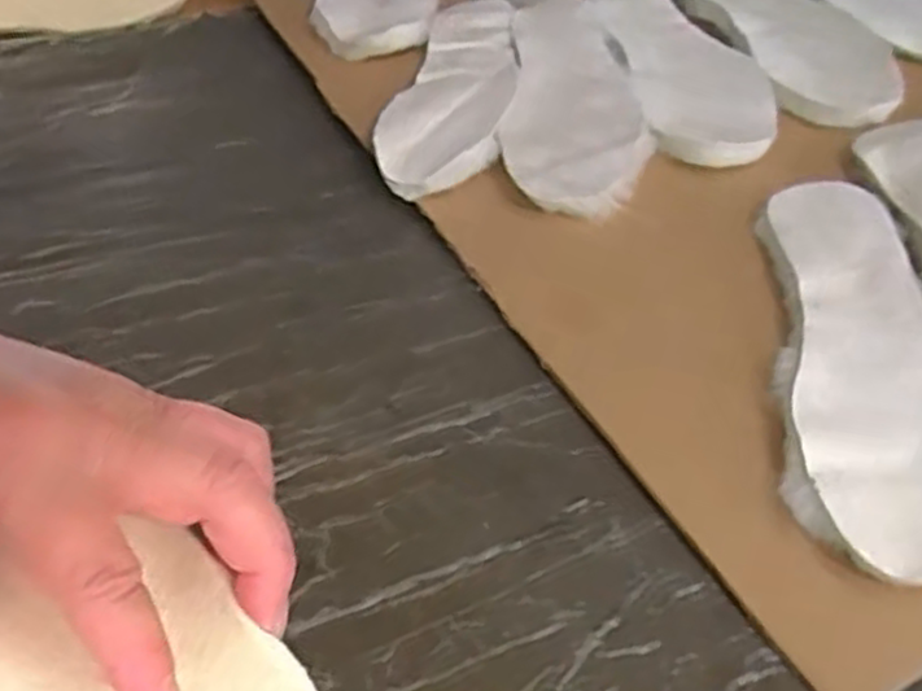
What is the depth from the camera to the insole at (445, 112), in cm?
66.5
